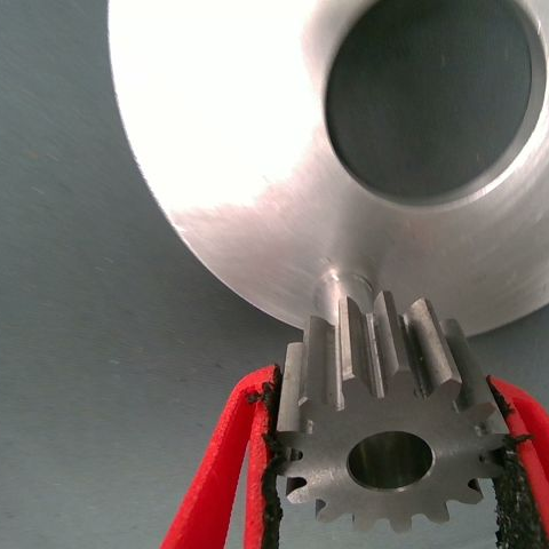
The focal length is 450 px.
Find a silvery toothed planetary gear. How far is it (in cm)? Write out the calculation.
Position in the image: (390, 422)
Endpoints: (277, 424), (493, 400)
Span in the image = √((493 - 277)² + (424 - 400)²) = 217 px
Actual span ≈ 3.7 cm
Depth = focal length · actual span / span in the image = 450 · 3.7 / 217 = 7.7 cm
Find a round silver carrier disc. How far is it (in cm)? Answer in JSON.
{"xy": [222, 80], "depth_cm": 9.1}
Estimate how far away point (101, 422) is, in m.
0.144
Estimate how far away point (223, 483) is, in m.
0.072
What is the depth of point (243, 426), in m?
0.080
